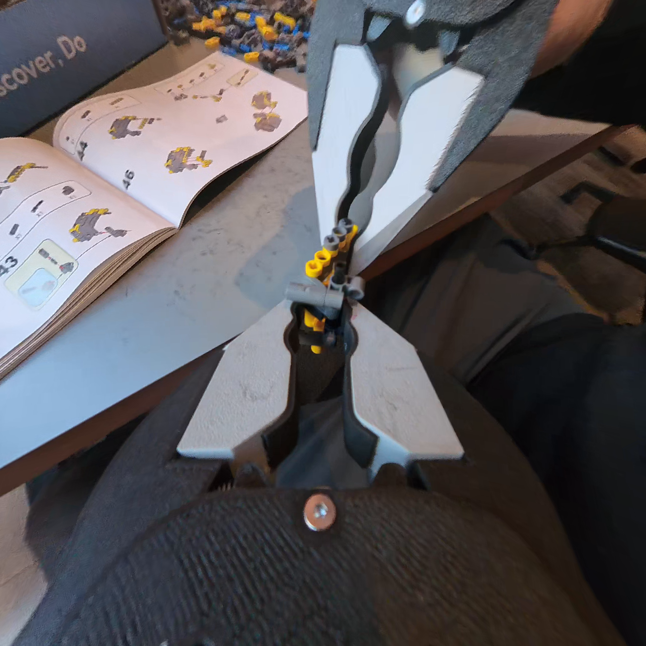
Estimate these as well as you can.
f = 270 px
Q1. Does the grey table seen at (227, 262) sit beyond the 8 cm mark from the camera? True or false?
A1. True

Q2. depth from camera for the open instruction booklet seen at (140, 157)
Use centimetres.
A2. Estimated at 18.8 cm.

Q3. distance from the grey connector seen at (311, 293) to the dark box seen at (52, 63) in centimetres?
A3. Just about 28.1 cm.

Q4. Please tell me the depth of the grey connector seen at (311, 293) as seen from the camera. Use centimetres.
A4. It's about 11.1 cm away.

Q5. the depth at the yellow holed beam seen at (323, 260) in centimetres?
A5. Close to 12.9 cm.

